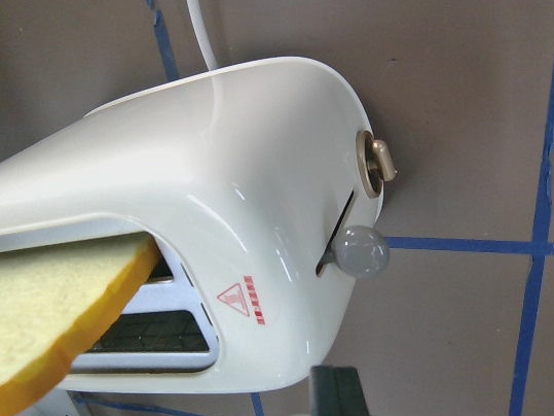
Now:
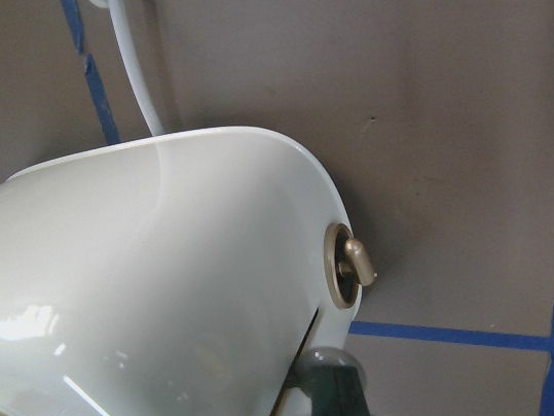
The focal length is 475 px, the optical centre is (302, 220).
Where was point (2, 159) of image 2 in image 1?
[74, 102]
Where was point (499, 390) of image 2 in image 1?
[490, 290]
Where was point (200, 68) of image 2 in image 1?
[253, 20]
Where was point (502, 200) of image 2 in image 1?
[494, 126]
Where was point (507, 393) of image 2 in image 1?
[496, 293]
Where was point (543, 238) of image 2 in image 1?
[526, 157]
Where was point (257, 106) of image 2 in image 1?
[298, 52]
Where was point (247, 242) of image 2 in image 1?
[305, 142]
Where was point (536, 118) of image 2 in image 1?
[521, 58]
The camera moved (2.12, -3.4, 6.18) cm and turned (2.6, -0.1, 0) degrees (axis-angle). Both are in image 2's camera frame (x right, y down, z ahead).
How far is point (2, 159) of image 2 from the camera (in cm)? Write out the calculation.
Same point in image 1: (74, 102)
Lens distortion: small
Corrected for the turn = (74, 102) rotated by (-2.6, 0.1, 0) degrees = (77, 125)
Shift in x = 77 - 2 = 75 px
Pixels from centre = 77 - 302 = -225 px
Depth = (focal length * move right - pixels from centre * move ahead) / shift = (475 * 2.12 - (-225) * 6.18) / 75 = (1007 - (-1390.5)) / 75 = 2397.5 / 75 = 32.0 cm
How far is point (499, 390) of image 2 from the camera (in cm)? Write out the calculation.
Same point in image 1: (490, 290)
Lens distortion: small
Corrected for the turn = (490, 290) rotated by (-2.6, 0.1, 0) degrees = (492, 312)
Shift in y = 312 - 390 = -78 px
Pixels from centre = 312 - 220 = 92 px
Depth = (focal length * move down - pixels from centre * move ahead) / shift = (475 * (-3.4) - 92 * 6.18) / (-78) = (-1615 - 568.56) / (-78) = -2183.56 / (-78) = 28.0 cm
